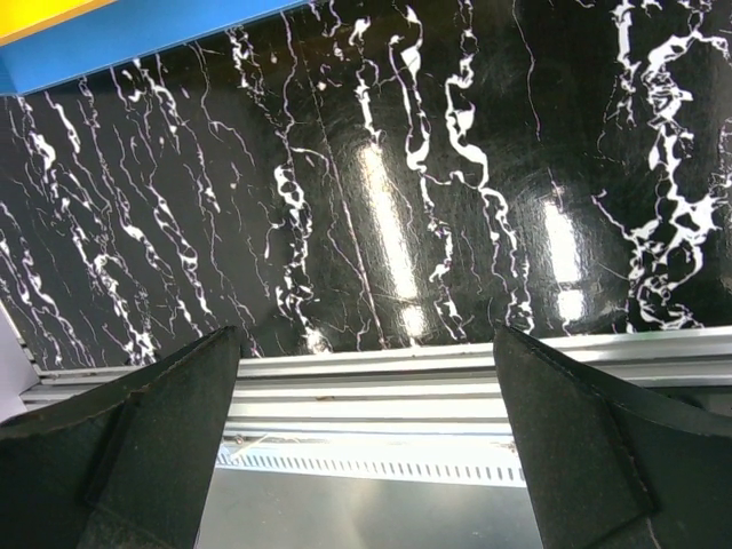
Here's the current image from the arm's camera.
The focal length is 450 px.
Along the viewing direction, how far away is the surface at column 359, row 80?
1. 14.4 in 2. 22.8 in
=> 1
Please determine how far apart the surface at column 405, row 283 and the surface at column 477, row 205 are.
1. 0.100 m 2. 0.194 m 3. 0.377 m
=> 1
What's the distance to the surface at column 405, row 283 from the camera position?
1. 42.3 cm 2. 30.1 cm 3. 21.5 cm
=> 1
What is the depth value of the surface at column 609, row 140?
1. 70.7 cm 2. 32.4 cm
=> 2
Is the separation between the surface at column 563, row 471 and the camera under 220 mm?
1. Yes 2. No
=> 1
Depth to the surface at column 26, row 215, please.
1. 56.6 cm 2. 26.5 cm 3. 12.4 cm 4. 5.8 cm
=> 1
